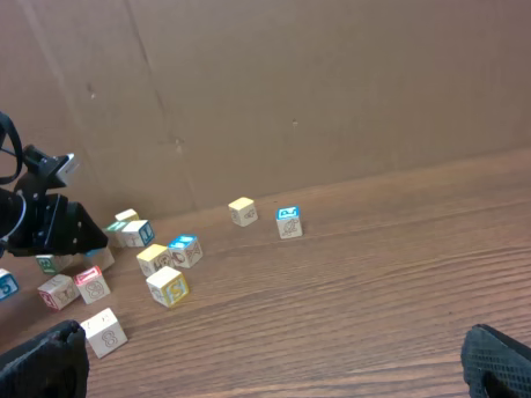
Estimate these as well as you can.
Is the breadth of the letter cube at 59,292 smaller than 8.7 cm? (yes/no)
yes
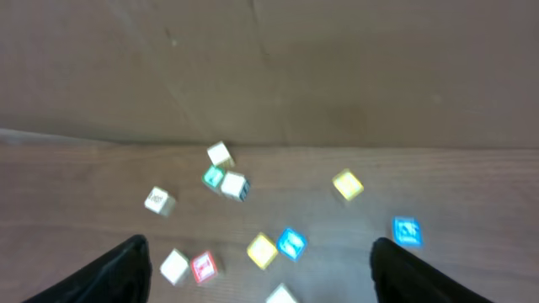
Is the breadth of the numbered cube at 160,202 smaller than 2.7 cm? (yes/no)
no
